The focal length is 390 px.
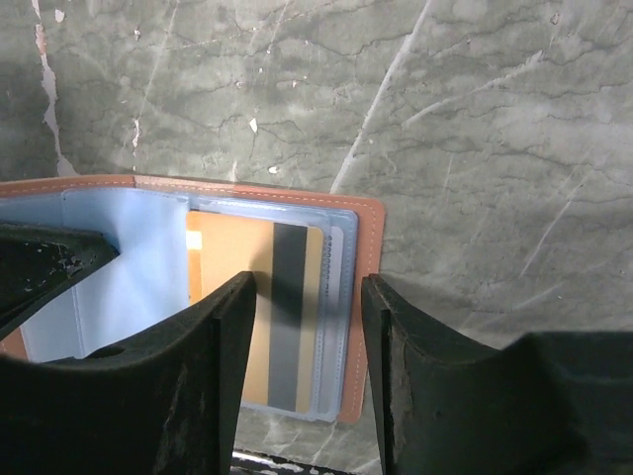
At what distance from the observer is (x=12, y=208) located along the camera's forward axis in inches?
5.97

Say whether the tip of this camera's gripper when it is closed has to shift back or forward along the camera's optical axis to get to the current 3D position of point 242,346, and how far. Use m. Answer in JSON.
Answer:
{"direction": "back", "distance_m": 0.024}

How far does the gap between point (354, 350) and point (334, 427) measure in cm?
4.7

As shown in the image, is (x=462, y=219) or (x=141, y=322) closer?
(x=462, y=219)

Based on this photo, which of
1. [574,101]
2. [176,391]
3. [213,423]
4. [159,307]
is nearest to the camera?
[176,391]

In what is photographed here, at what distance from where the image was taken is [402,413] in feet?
0.255

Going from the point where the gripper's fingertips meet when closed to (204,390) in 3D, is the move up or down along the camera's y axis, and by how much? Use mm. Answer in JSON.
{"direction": "down", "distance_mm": 18}

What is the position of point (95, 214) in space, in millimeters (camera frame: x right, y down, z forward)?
(-96, -9, 162)

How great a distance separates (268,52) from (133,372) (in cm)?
11.4

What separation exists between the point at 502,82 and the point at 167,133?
4.76 inches

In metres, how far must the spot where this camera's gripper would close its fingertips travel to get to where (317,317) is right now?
0.021

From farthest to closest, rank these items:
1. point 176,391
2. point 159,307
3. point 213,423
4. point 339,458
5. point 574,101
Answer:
point 339,458 → point 159,307 → point 574,101 → point 213,423 → point 176,391

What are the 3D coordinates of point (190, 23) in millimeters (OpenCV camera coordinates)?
(-47, -74, 134)

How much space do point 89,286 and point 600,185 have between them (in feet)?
0.673

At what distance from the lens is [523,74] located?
0.123 metres

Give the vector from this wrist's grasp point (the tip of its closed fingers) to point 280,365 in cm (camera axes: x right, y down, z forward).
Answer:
(-1.6, 4.1, 2.3)

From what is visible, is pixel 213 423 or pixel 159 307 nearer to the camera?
pixel 213 423

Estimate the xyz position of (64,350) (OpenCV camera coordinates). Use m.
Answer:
(-0.118, 0.053, 0.175)

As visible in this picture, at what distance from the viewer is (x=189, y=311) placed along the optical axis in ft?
0.346

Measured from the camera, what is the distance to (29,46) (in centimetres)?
14.6

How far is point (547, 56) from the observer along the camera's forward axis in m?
0.120

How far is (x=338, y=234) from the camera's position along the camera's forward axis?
0.148 meters

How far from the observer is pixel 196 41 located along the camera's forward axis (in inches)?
5.35

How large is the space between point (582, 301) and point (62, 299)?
8.37 inches

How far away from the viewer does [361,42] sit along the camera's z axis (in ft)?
0.418

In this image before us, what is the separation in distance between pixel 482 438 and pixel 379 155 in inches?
4.15

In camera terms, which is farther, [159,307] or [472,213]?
[159,307]
